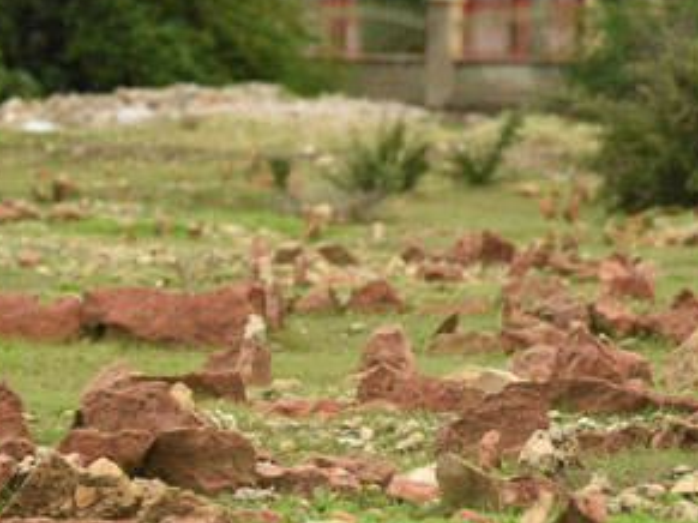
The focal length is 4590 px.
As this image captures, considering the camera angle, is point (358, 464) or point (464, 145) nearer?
point (358, 464)

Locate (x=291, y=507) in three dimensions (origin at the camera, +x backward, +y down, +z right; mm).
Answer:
(-13213, 708, -166)

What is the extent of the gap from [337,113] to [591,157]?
18803mm

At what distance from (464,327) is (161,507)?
11434mm

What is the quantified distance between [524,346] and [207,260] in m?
8.53

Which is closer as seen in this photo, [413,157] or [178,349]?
[178,349]

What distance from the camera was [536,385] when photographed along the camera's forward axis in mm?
17105

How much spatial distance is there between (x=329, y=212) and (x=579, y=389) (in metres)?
20.4

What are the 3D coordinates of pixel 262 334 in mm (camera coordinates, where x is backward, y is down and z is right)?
(-19338, 308, -364)

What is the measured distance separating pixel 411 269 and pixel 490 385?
36.4ft

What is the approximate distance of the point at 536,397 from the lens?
51.3 feet

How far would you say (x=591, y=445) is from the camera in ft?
50.1

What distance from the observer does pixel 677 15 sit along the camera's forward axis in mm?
51693

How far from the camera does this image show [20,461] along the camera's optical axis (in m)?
13.1

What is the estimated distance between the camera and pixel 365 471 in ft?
46.2

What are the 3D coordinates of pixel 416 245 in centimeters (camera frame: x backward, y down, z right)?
(-3024, -10, 44)

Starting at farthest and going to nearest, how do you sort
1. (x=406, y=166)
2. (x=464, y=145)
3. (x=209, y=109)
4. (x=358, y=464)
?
(x=209, y=109), (x=464, y=145), (x=406, y=166), (x=358, y=464)

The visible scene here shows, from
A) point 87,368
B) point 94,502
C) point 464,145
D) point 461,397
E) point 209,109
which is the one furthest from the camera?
point 209,109

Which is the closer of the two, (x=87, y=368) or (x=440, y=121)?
(x=87, y=368)

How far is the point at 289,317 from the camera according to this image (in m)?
23.8

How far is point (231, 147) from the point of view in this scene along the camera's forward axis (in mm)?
52467

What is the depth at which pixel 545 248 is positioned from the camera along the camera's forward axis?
29.3 m

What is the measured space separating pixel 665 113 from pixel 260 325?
21.8m
